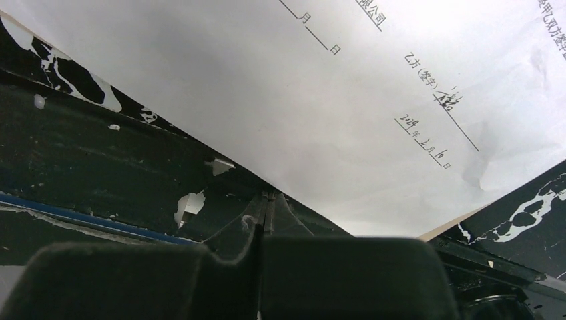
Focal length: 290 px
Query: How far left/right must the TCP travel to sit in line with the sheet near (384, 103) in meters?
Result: 0.049 m right to line up with the sheet.
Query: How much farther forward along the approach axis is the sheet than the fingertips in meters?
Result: About 0.012 m.
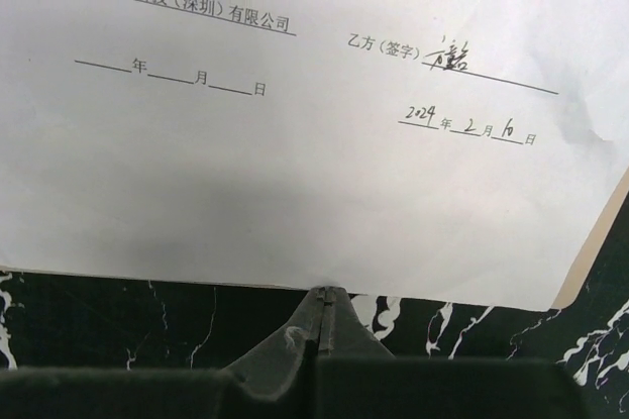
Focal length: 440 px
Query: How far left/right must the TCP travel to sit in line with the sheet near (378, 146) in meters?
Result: 0.017 m right to line up with the sheet.
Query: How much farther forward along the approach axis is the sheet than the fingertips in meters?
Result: About 0.025 m.
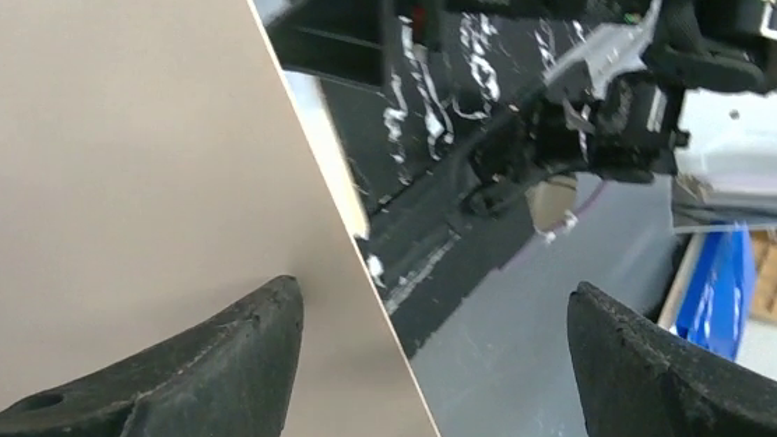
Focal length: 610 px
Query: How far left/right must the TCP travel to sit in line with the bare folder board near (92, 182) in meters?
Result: 0.090 m left to line up with the bare folder board.
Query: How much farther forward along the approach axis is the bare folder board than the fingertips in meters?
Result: About 0.026 m.
